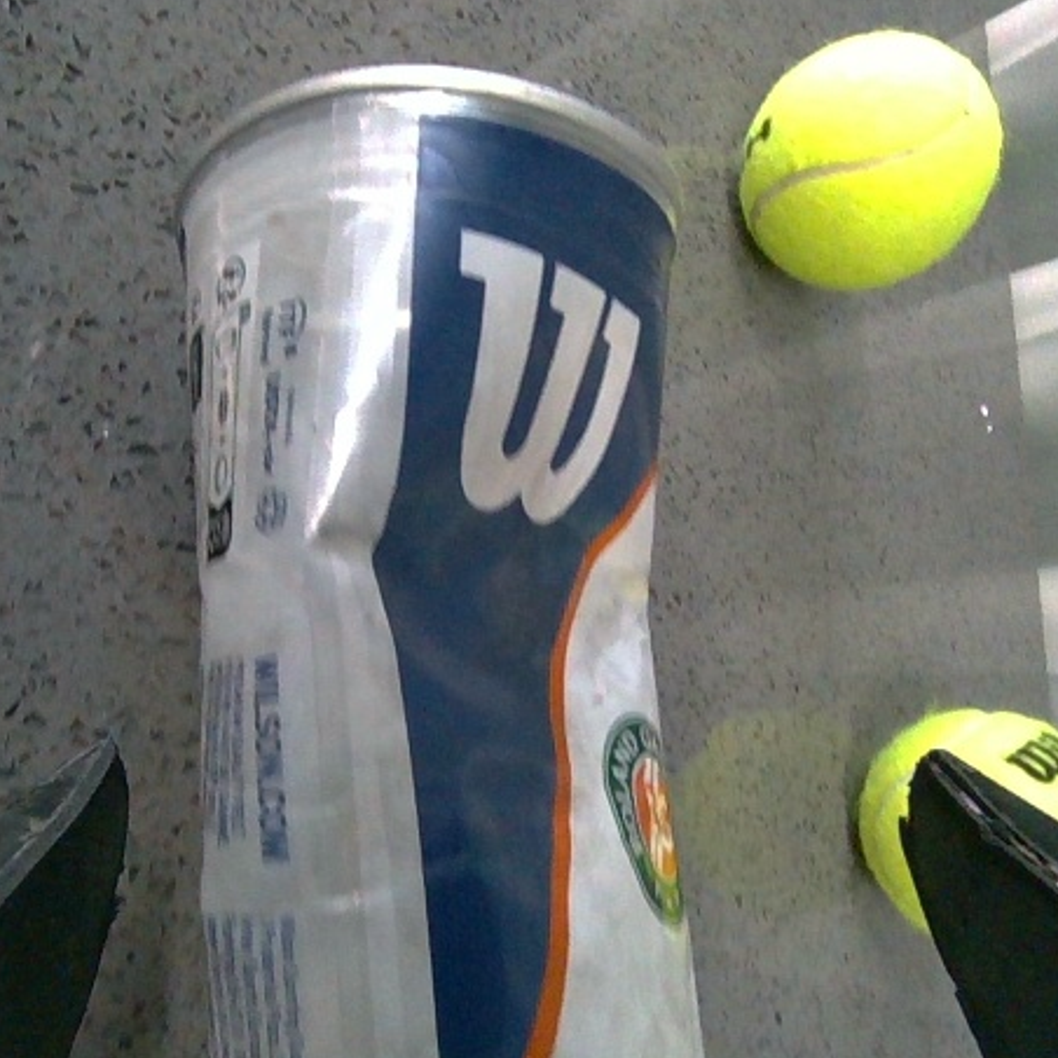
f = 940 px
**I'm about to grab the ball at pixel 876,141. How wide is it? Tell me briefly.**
Width-wise, the ball at pixel 876,141 comes in at 2.5 inches.

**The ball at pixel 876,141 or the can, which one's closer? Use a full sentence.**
Comparing the can and the ball at pixel 876,141, the smaller distance from the camera belongs to the can.

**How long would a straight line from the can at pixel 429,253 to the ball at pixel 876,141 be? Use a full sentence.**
The direct distance between the can at pixel 429,253 and the ball at pixel 876,141 works out to 6.8 inches.

